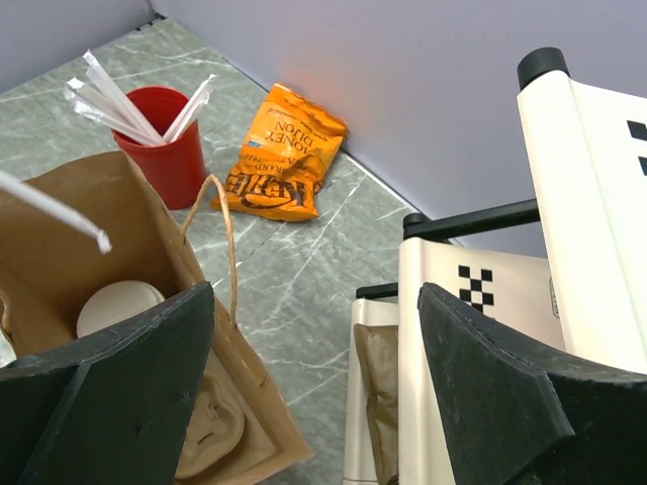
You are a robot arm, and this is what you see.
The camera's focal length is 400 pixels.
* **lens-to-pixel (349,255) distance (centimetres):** 64
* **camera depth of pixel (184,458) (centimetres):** 47
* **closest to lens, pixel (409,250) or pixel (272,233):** pixel (409,250)
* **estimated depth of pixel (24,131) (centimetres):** 64
